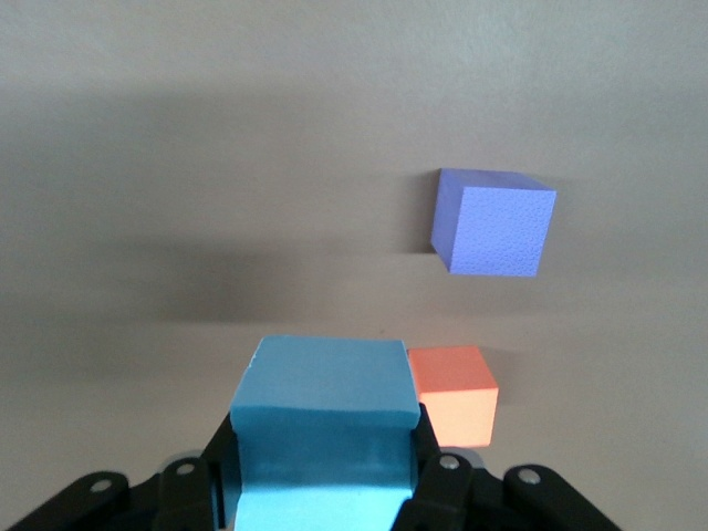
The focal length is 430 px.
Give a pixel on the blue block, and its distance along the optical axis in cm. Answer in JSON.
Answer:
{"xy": [322, 415], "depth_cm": 15.0}

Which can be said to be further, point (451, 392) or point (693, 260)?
point (693, 260)

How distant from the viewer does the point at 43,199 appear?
1.017 feet

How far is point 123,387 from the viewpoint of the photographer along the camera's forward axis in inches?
15.09

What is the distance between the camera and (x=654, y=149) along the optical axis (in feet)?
1.050

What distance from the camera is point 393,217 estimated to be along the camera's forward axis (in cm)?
33.1

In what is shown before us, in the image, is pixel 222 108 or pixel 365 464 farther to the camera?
pixel 222 108

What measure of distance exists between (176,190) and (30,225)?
0.376 ft

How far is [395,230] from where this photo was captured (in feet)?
1.099

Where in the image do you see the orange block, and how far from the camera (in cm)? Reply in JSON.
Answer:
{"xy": [456, 392], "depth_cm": 33.1}

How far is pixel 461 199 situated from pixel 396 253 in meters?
0.088

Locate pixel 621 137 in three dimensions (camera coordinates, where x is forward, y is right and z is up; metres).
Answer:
(0.315, 0.196, 0.096)

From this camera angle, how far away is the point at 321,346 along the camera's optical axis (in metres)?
0.199

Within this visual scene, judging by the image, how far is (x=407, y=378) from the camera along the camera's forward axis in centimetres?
16.9

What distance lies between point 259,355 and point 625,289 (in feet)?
1.088

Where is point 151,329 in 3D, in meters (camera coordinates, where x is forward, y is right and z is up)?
(0.360, -0.174, -0.052)

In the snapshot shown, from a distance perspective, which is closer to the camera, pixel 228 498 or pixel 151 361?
pixel 228 498

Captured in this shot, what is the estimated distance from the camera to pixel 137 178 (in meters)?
0.308

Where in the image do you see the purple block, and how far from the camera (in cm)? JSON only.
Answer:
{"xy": [495, 227], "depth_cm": 27.4}

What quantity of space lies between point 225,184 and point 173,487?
0.799 feet
